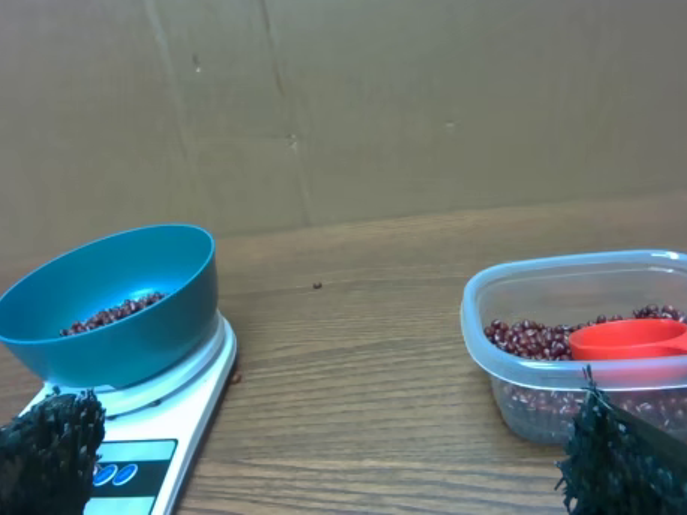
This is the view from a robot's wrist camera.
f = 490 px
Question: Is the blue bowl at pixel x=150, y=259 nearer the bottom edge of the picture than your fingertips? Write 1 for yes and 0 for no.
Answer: 0.

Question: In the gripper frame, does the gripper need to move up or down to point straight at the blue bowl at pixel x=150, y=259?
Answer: Down.

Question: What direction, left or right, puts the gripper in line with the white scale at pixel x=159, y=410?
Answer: Left.

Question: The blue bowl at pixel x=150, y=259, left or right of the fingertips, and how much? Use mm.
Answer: 178 millimeters to the left.

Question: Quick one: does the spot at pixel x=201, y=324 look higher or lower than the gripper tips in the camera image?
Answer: Higher.

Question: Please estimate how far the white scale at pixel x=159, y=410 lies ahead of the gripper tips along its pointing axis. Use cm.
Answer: About 19.0 centimeters.

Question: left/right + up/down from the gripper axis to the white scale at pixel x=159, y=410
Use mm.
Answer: 130 millimeters to the left; 179 millimeters down.

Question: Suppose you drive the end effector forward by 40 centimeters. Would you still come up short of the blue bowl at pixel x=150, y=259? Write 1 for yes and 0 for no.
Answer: 0

